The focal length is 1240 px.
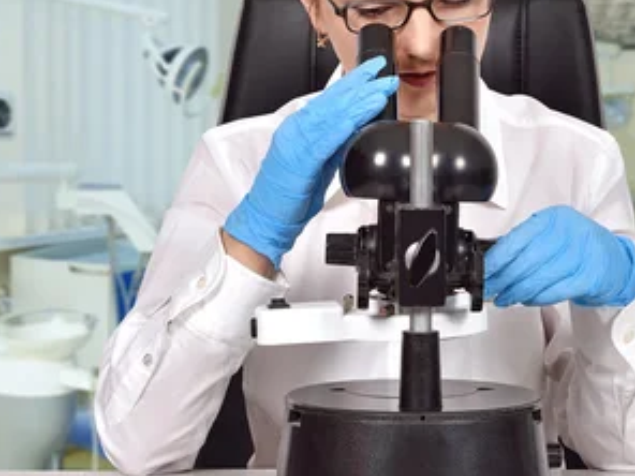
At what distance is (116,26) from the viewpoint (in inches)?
180

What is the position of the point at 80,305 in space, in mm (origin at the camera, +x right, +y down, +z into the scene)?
(-725, 205, 3918)

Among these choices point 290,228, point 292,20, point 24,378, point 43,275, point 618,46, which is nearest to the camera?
point 290,228

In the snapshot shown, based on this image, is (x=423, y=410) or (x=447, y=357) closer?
(x=423, y=410)

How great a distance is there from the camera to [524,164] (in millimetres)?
1323

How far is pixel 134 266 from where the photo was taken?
12.8ft

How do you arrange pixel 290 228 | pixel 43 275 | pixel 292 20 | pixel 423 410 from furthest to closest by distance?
pixel 43 275
pixel 292 20
pixel 290 228
pixel 423 410

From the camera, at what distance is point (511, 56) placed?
141 centimetres

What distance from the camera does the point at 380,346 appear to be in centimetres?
125

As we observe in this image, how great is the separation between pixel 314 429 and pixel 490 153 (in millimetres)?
213

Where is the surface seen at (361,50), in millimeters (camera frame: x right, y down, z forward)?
(32, -139, 915)

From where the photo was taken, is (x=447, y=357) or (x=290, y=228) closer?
(x=290, y=228)

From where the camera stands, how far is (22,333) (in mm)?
2788

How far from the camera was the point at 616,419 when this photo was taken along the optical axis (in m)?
1.06

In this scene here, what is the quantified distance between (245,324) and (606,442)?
1.08ft

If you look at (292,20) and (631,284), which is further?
(292,20)

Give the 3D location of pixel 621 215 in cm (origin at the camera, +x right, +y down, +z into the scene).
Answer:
(31, -2, 125)

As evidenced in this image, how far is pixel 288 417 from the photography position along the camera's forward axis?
0.84m

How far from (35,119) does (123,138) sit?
1.37 ft

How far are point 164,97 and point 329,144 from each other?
13.1 ft

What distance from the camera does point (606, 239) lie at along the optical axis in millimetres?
939

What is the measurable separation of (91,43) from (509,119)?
3368 millimetres

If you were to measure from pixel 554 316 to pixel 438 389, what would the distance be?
539mm
